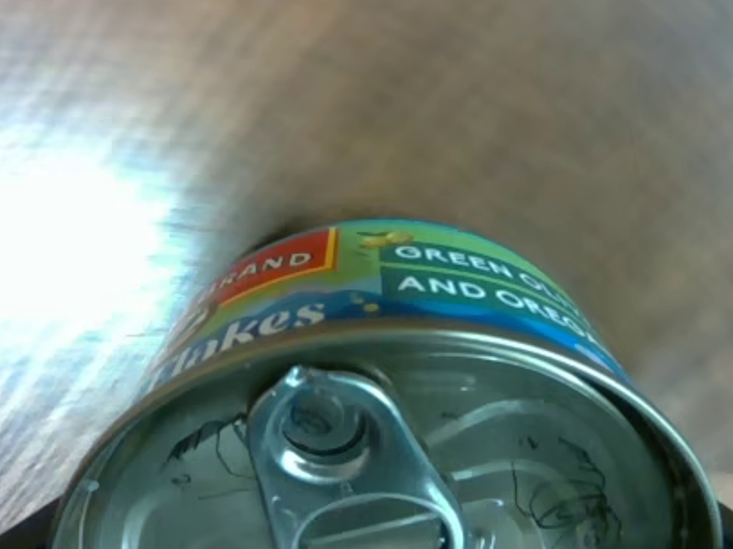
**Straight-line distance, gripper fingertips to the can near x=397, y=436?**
Around 32 millimetres to the can near x=397, y=436.

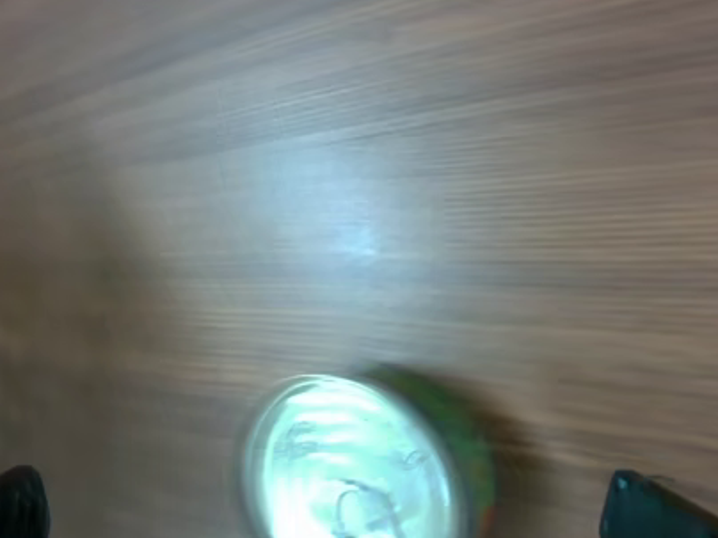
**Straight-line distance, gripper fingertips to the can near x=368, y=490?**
Around 81 millimetres to the can near x=368, y=490.

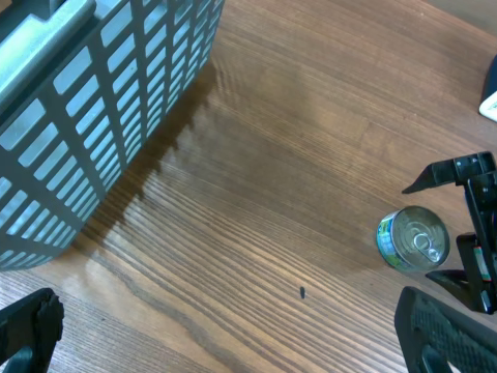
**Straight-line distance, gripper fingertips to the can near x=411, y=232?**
Around 344 millimetres to the can near x=411, y=232.

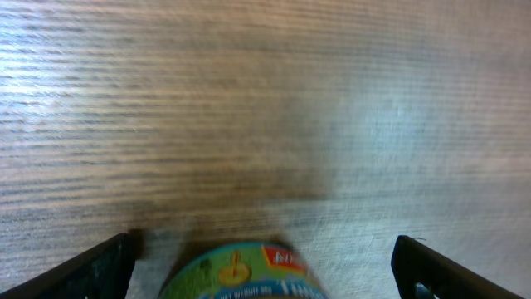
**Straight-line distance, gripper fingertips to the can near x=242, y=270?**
Around 11 millimetres to the can near x=242, y=270.

